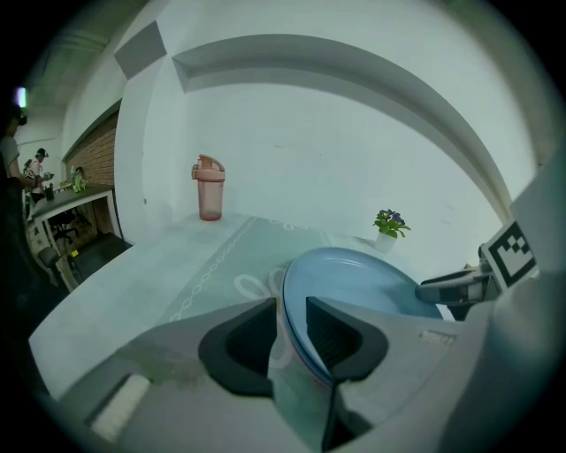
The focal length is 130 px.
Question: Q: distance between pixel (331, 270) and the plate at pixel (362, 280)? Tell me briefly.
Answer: It comes to 6.3 cm.

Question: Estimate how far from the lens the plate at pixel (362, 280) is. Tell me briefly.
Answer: It's about 20.5 cm away.

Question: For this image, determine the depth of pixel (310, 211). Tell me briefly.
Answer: Roughly 58.1 cm.

